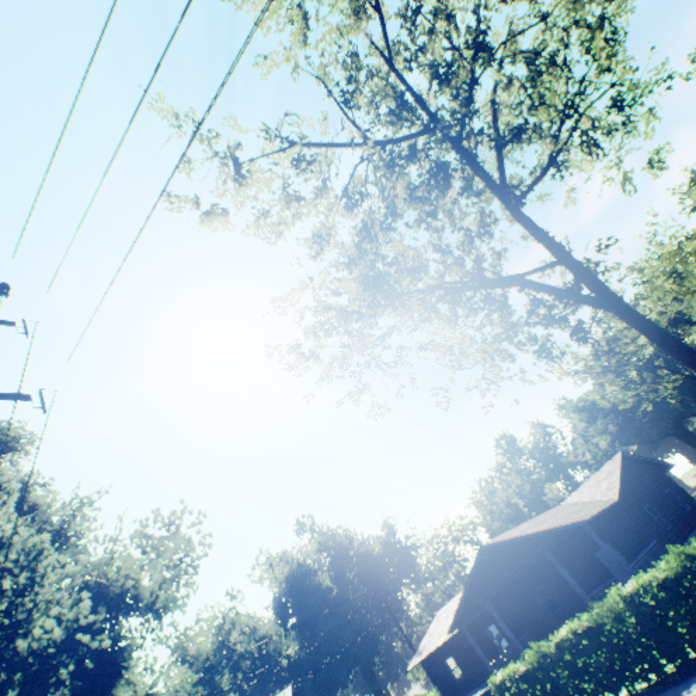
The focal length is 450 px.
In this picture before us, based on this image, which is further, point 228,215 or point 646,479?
point 646,479

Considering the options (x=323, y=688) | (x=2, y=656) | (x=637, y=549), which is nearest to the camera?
(x=2, y=656)

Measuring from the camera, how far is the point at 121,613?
20799mm

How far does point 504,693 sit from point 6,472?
672 inches

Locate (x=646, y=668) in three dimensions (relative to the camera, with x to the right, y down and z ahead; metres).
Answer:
(8.11, 8.73, 11.37)

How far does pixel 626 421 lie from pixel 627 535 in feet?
204

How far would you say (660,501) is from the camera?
26299 millimetres

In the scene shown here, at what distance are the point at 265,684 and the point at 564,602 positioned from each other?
69952 millimetres

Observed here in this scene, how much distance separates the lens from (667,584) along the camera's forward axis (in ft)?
35.7

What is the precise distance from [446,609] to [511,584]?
12521 millimetres

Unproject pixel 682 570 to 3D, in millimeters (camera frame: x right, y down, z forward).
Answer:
(8566, 5715, 10920)

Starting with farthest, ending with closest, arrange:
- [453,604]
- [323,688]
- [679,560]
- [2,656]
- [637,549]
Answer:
[323,688], [453,604], [637,549], [2,656], [679,560]

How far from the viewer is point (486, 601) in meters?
23.6

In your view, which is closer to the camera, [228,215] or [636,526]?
[228,215]

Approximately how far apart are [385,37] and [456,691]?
38.1 m

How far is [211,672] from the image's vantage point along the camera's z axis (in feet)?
231

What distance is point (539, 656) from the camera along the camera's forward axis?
1285 cm

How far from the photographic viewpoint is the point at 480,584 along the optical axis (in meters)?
23.9

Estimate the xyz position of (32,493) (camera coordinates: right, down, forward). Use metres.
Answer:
(-16.29, 7.62, 22.85)

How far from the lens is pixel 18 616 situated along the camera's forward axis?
13.3 meters

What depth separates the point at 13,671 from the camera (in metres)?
13.8

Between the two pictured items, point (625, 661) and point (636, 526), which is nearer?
point (625, 661)

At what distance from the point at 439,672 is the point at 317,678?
55.5m
